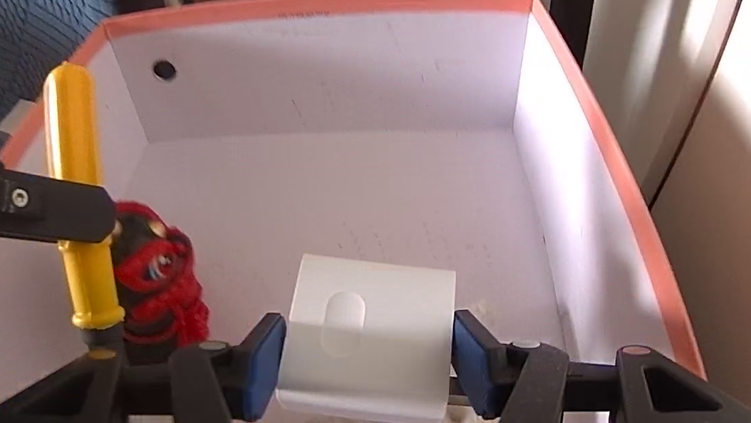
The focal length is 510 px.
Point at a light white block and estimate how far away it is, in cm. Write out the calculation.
Location: (366, 333)
Endpoints: (359, 420), (377, 262)
Size in the image = sqrt((377 - 359)**2 + (420 - 262)**2) = 159 px
Actual size ~ 4.6 cm
Distance from the camera = focal length * actual size / size in the image = 510 * 4.6 / 159 = 14.8 cm
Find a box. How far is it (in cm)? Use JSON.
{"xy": [322, 5], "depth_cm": 31.3}
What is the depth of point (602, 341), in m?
0.211
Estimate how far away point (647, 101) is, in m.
0.436
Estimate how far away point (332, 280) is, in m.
0.146
